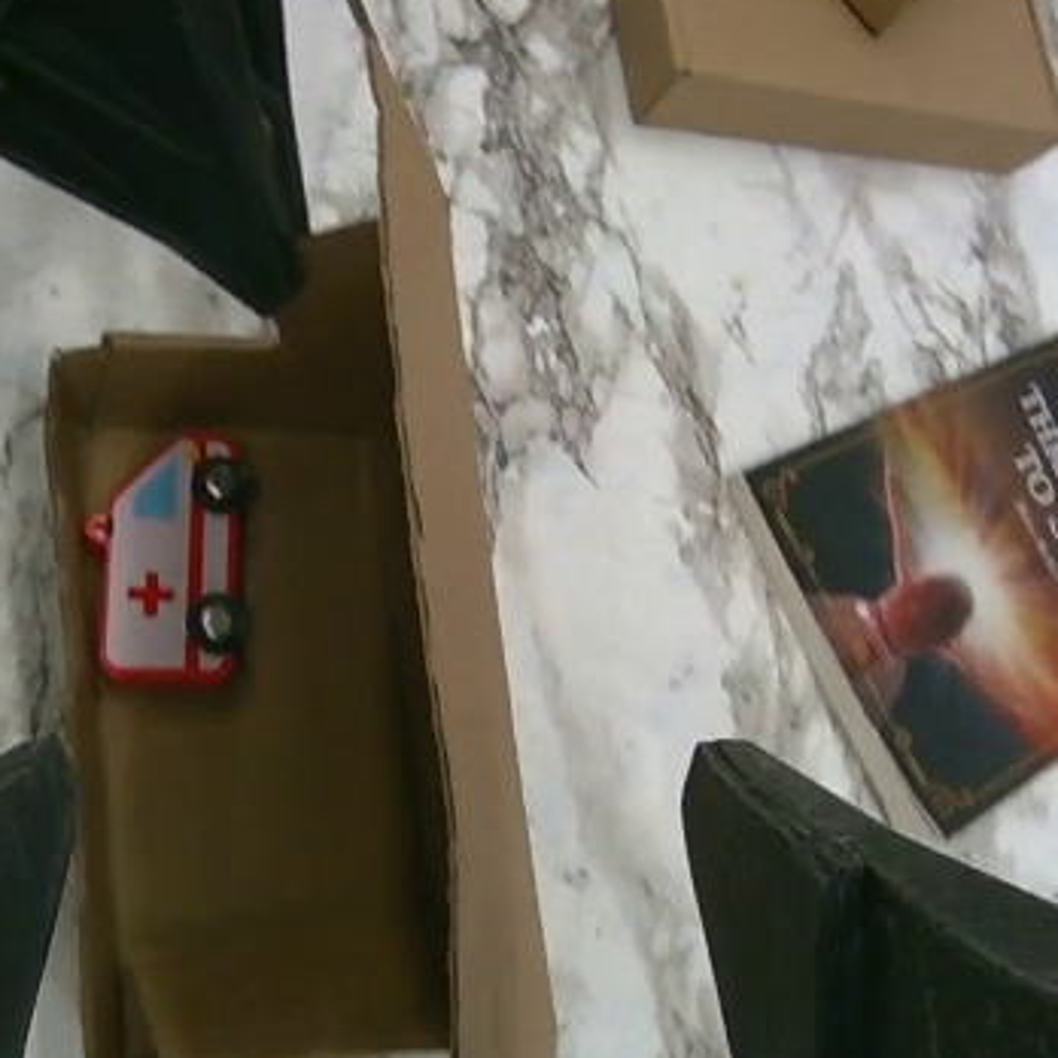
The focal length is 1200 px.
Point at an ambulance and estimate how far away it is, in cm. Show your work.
Location: (165, 536)
Opposite edges: (162, 686), (172, 443)
Size in the image = sqrt((172 - 162)**2 + (686 - 443)**2) = 243 px
True size ~ 6.8 cm
Distance from the camera = focal length * true size / size in the image = 1200 * 6.8 / 243 = 33.6 cm
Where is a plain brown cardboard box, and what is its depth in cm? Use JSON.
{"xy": [740, 41], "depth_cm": 43.6}
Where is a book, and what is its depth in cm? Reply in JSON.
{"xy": [995, 582], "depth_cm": 45.4}
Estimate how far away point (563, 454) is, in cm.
40.4
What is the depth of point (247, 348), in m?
0.310
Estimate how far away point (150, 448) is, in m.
0.343
